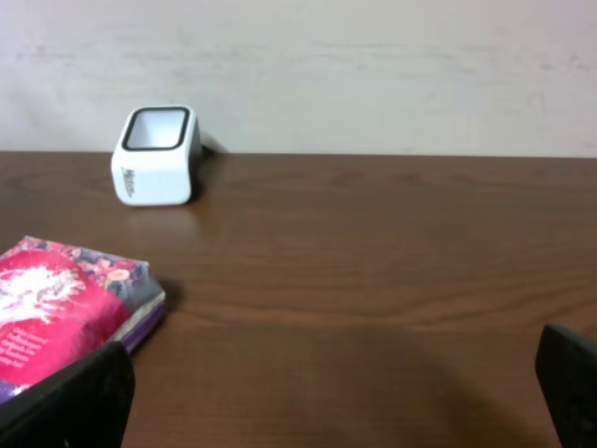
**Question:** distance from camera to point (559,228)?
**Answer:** 420 mm.

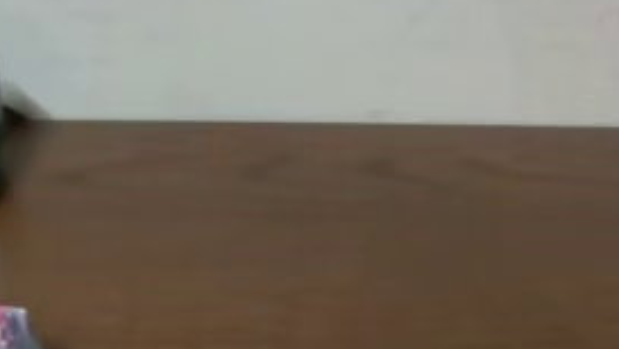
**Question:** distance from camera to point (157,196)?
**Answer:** 495 mm.

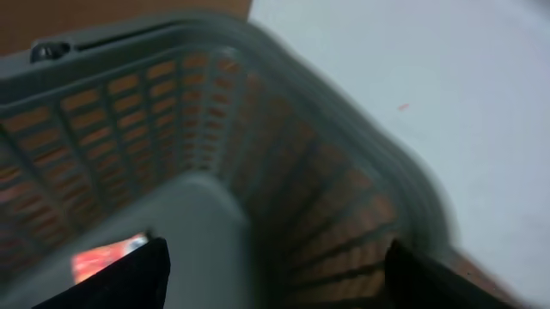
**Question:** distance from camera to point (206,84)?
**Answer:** 304 mm.

